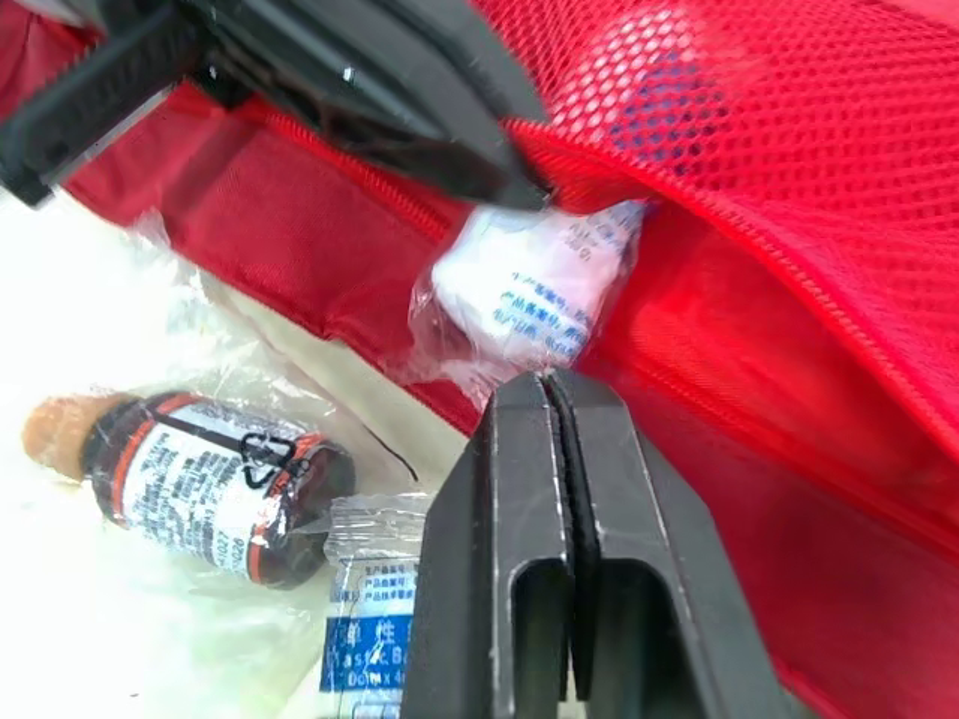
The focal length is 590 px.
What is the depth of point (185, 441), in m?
0.12
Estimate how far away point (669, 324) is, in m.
0.12
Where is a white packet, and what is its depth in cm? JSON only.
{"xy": [523, 294], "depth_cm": 11.0}
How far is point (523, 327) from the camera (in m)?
0.11
